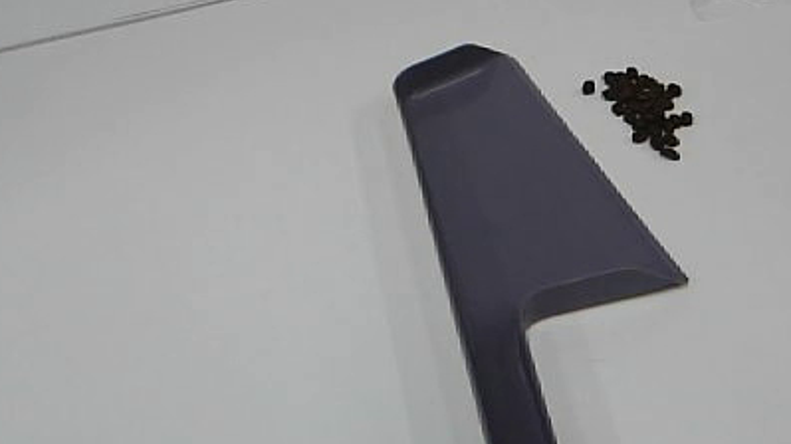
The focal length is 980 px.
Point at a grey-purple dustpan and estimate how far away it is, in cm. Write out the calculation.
Pixel: (520, 230)
Edge pixels: (458, 333), (685, 274)
Size in the image = sqrt((685 - 458)^2 + (333 - 274)^2) = 235 px
Physical size ≈ 11.7 cm
Distance = focal length * physical size / size in the image = 980 * 11.7 / 235 = 48.8 cm
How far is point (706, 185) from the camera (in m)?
0.530
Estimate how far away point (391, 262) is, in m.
0.511
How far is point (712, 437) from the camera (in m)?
0.428
